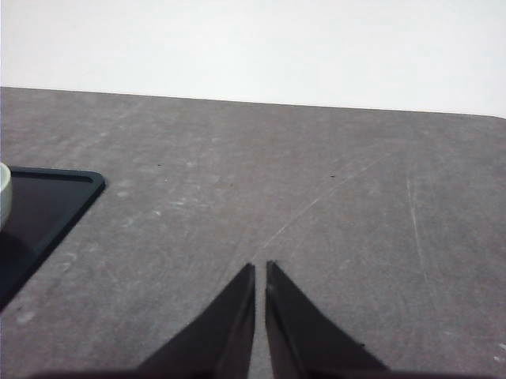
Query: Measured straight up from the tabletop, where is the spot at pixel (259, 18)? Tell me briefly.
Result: Its height is 15.1cm.
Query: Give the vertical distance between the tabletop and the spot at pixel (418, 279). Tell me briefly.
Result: It's 0.0cm up.
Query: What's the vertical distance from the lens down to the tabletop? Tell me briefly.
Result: It's 21.9cm up.
